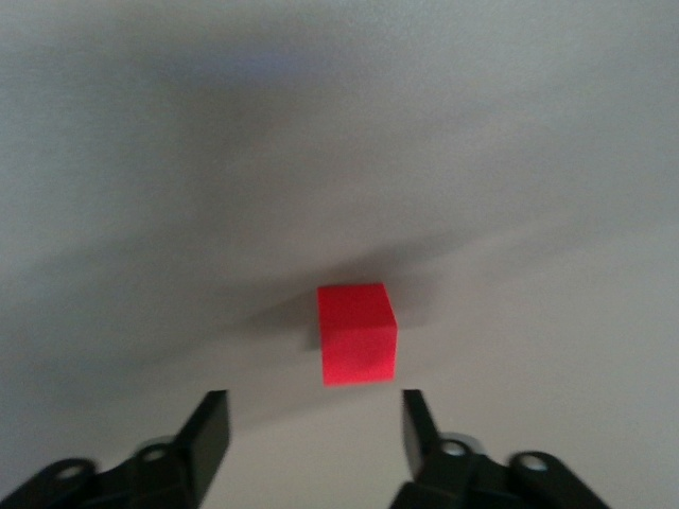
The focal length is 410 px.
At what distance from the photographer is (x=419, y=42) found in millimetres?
156

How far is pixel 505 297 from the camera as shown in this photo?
22.7cm

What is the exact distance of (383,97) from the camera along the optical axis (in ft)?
0.541

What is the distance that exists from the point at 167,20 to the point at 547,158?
16.6 cm

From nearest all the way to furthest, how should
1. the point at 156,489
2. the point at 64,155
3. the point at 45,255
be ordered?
1. the point at 156,489
2. the point at 64,155
3. the point at 45,255

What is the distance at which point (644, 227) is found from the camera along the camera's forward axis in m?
0.211

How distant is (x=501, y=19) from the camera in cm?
15.4

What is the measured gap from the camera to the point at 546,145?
0.599 feet

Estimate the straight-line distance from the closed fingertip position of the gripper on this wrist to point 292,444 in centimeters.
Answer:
13.3

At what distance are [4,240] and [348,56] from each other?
16.9 centimetres

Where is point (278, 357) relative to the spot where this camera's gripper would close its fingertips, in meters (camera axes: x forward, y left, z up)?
(0.069, 0.025, 0.002)

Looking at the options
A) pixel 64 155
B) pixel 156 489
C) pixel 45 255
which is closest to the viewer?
pixel 156 489

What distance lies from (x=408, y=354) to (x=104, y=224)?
173 mm

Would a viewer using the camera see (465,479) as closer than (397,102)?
Yes

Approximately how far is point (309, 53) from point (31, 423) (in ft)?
0.856

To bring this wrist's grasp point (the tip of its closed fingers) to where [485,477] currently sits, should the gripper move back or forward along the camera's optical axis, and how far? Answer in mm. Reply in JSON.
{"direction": "back", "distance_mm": 58}

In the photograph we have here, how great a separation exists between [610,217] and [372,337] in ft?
0.447

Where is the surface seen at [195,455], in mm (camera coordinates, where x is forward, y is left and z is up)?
(120, 43, -59)

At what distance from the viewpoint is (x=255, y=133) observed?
16.7 centimetres

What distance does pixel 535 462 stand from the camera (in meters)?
0.101

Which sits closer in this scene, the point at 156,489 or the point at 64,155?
the point at 156,489

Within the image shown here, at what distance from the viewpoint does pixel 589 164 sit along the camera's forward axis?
0.622ft

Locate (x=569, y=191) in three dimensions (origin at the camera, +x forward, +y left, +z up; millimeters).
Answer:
(196, -109, 31)

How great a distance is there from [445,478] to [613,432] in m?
0.288

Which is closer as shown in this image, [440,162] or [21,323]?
[440,162]

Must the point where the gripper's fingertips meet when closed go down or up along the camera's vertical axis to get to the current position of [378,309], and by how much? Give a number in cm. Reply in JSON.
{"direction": "up", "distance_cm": 3.5}

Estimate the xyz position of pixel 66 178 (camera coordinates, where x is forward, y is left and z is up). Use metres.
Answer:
(0.169, 0.115, 0.032)
